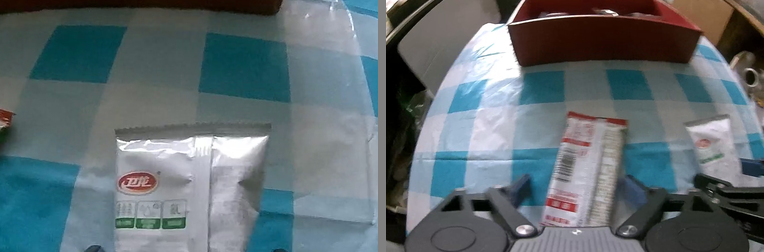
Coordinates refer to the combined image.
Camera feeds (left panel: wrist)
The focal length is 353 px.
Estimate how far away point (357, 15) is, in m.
0.241
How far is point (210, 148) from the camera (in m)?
0.134
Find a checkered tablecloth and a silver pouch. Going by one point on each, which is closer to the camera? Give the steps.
Checkered tablecloth: pixel (248, 65), depth ≈ 20.9 cm
Silver pouch: pixel (186, 234), depth ≈ 12.4 cm
Depths: 12.4 < 20.9
Answer: silver pouch
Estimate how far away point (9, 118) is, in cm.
18.1
